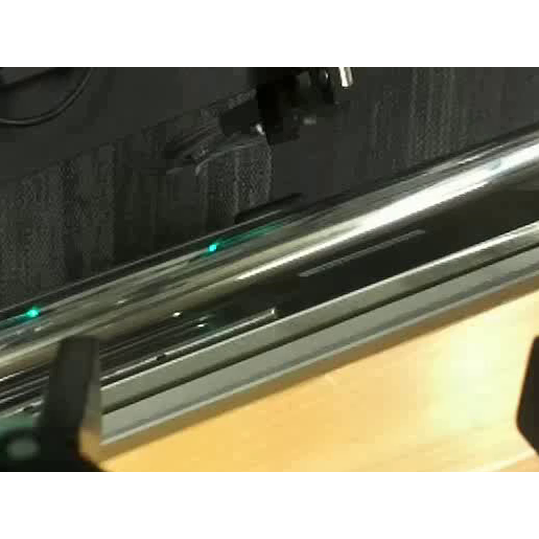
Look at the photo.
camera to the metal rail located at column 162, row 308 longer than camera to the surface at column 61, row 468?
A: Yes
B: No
A: Yes

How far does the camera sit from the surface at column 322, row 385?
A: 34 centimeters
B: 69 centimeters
A: 34 centimeters

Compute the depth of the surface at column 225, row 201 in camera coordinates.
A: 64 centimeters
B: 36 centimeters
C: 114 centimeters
C: 114 centimeters

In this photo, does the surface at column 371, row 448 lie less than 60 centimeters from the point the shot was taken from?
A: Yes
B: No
A: Yes

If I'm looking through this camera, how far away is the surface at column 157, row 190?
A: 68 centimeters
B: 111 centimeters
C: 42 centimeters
B: 111 centimeters

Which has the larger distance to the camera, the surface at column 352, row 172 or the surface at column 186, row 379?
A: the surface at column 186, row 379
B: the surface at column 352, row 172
B: the surface at column 352, row 172

